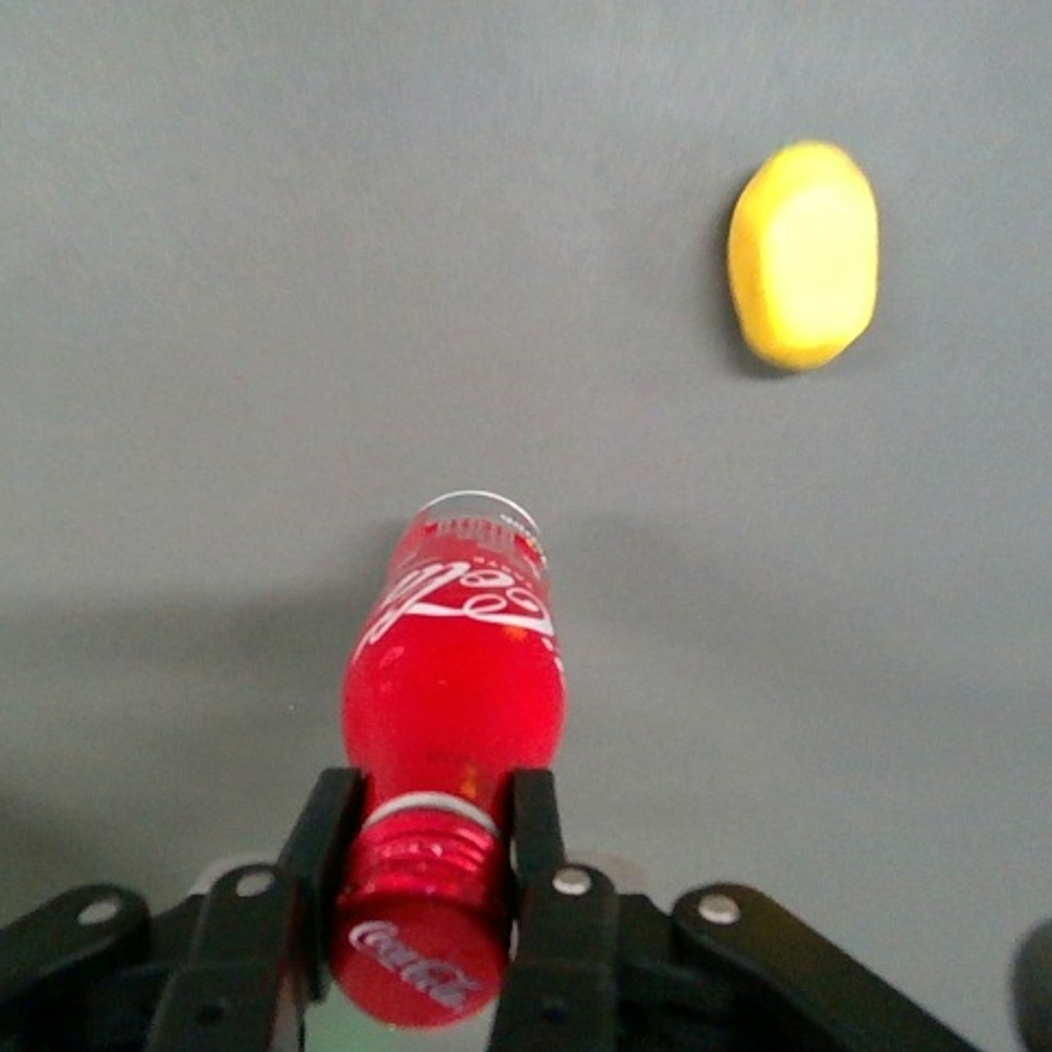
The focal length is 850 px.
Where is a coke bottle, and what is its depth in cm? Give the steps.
Location: (450, 669)
Edges: (349, 757), (548, 763)
Apparent size = sqrt((548 - 349)^2 + (763 - 757)^2) = 199 px
Real size: about 3.8 cm
Depth = focal length * real size / apparent size = 850 * 3.8 / 199 = 16.2 cm
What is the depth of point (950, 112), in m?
0.34
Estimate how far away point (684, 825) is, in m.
0.41
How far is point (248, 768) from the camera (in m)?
0.40
